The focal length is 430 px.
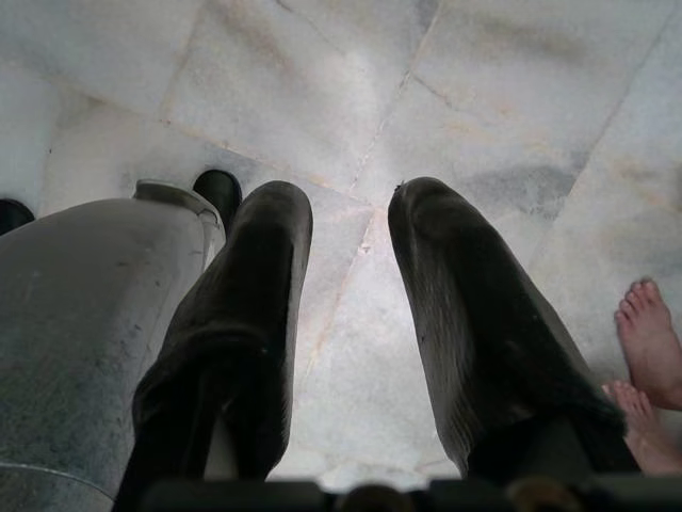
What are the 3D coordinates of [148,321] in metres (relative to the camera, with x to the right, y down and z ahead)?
(-0.062, 0.023, 0.139)

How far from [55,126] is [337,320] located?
464 mm

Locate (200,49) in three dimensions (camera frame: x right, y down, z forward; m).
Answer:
(-0.184, -0.263, 0.567)

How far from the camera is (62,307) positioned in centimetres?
12.1

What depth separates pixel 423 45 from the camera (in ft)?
1.974

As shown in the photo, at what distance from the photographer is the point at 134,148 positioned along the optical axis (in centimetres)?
57.0

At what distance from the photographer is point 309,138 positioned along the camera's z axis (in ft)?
1.962

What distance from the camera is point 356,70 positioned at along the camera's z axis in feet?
1.949

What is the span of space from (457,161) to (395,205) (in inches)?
22.79

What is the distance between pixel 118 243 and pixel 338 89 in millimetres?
493

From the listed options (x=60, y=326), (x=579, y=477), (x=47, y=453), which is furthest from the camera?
(x=60, y=326)

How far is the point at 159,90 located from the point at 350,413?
1.800 feet

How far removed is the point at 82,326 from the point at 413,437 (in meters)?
0.681

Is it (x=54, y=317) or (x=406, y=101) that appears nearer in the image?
(x=54, y=317)

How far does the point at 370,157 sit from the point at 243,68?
0.208 meters

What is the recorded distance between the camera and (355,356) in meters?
0.678

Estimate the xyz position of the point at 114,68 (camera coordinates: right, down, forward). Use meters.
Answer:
(-0.293, -0.234, 0.558)

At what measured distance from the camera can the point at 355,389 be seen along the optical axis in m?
0.685

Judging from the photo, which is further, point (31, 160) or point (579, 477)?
point (31, 160)

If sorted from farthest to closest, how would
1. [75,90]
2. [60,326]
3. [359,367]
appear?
1. [359,367]
2. [75,90]
3. [60,326]

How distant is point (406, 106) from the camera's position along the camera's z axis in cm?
61.0

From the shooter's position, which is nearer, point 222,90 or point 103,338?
point 103,338

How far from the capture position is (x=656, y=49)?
651mm
